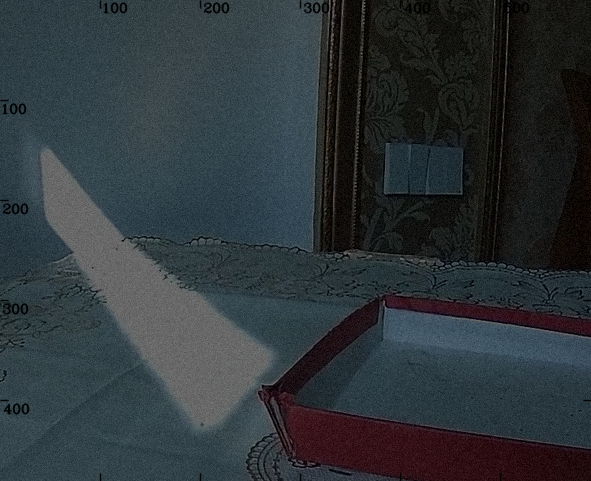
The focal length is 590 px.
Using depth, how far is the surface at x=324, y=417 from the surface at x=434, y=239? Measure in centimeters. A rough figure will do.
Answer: 87
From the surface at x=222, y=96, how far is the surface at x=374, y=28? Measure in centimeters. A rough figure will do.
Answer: 28
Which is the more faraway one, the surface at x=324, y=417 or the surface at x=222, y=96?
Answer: surface at x=222, y=96
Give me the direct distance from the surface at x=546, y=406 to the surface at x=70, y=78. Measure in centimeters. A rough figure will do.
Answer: 79
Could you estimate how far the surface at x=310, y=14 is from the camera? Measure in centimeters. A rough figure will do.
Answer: 92
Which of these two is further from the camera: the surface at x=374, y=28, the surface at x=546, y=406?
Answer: surface at x=374, y=28
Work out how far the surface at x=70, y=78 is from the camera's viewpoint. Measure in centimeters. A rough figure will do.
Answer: 83
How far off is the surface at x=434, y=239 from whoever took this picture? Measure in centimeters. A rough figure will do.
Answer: 108
